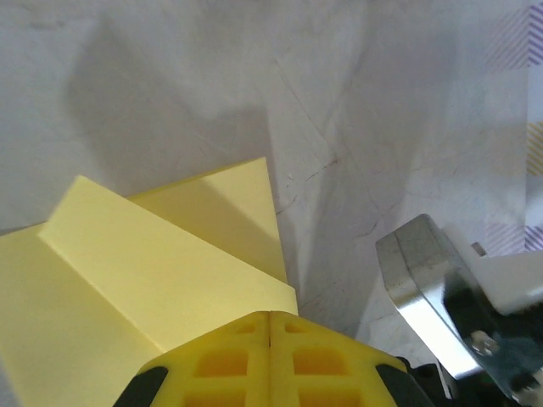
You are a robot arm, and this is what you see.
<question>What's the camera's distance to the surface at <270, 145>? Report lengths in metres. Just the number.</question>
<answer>0.136</answer>
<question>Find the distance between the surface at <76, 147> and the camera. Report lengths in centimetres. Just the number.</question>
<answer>8.8</answer>
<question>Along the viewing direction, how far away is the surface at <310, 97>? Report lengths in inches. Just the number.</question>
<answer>6.0</answer>
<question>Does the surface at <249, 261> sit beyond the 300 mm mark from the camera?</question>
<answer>no</answer>
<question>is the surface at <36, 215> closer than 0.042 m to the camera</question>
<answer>no</answer>
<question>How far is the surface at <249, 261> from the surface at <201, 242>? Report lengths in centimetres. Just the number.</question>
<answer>2.8</answer>
